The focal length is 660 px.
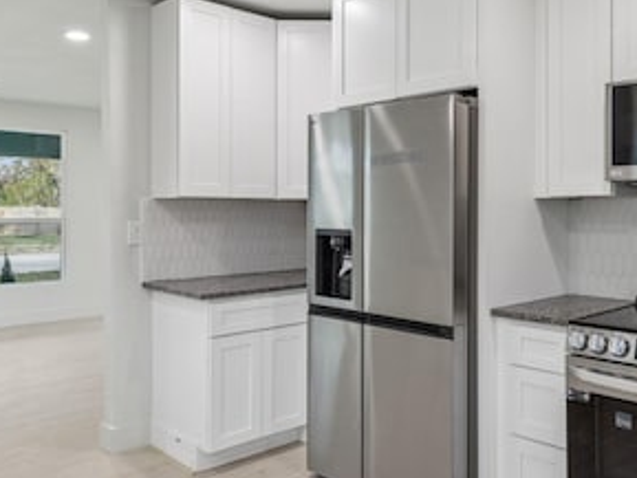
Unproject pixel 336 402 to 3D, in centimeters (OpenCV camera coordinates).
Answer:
(10, 79, 325)

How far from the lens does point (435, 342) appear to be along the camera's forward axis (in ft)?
9.07

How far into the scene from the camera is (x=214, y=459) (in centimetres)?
364

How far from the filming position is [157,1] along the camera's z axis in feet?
12.9

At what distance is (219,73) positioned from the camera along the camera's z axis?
3836 millimetres

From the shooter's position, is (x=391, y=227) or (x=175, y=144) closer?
(x=391, y=227)

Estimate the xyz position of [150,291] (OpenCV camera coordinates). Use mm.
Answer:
(-937, 298, 3995)

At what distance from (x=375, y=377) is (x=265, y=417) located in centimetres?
93

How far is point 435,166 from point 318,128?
79 centimetres

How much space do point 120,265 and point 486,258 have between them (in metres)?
2.18

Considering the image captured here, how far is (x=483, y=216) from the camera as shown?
270cm

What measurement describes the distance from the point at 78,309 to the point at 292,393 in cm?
534

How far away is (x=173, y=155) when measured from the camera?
3.77 m

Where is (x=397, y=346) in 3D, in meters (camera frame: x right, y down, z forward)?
(0.36, 0.48, 2.93)

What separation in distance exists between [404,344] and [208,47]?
6.70 ft

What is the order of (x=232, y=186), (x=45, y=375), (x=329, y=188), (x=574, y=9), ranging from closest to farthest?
(x=574, y=9) → (x=329, y=188) → (x=232, y=186) → (x=45, y=375)

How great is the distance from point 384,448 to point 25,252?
20.7 feet

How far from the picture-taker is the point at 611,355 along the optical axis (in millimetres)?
2221

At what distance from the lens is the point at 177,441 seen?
3787 mm

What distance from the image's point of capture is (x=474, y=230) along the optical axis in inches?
107

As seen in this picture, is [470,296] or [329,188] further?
[329,188]

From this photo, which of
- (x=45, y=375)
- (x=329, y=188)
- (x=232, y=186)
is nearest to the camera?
(x=329, y=188)

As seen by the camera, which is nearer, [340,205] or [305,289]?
[340,205]
